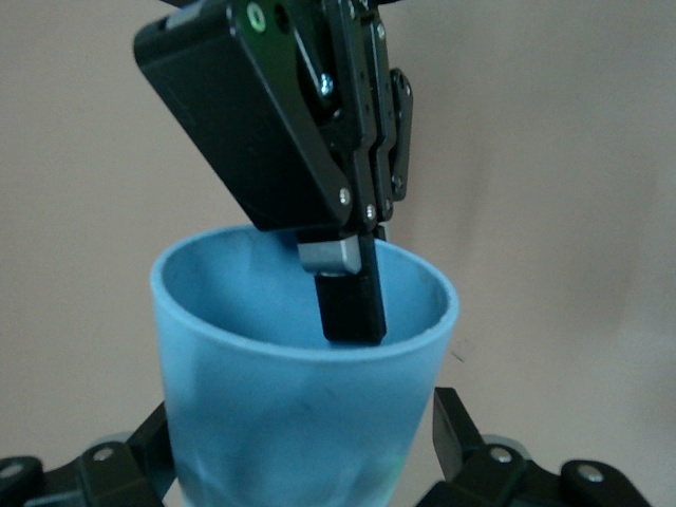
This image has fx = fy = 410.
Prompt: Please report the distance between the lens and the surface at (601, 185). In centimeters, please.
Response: The surface at (601, 185) sits about 43.3 centimeters away.

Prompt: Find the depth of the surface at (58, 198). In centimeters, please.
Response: Around 44.5 centimeters.

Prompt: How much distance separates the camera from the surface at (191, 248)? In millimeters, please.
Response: 132 millimeters, roughly.

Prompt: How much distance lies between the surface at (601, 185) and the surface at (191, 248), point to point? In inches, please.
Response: Approximately 17.7 inches.

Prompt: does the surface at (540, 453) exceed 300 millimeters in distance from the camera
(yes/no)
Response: yes

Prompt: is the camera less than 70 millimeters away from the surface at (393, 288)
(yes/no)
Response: no

